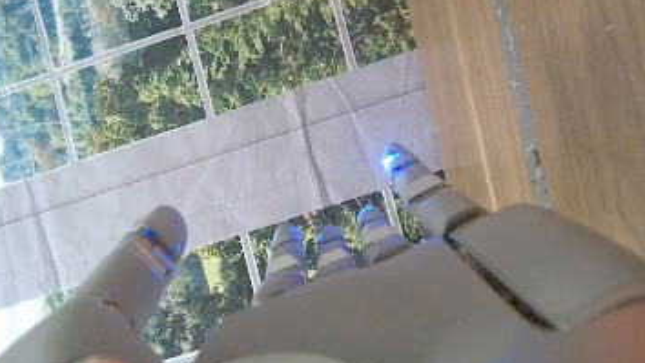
Operator: How far apart, point to point, are the surface at <296, 33> and the surface at <576, 73>?
Robot: Somewhere around 388 mm.
Operator: checking depth order, the surface at <625, 192> or the surface at <48, 28> nearer the camera?
Robot: The surface at <625, 192> is nearer the lens.
Operator: Could you figure out which of the surface at <576, 73> and the surface at <296, 33> is farther away?
Robot: The farther one is the surface at <296, 33>.
Operator: depth from camera for the surface at <361, 59>
Robot: Its depth is about 527 mm.
Operator: How far are the surface at <625, 192> and the surface at <44, 46> from each other?
Robot: Approximately 652 mm.
Operator: I want to know how far the surface at <44, 46> is from the camera.
Robot: Close to 546 mm.
Operator: Between the surface at <301, 108> and the surface at <361, 59>, what's the distance?
Robot: roughly 97 mm
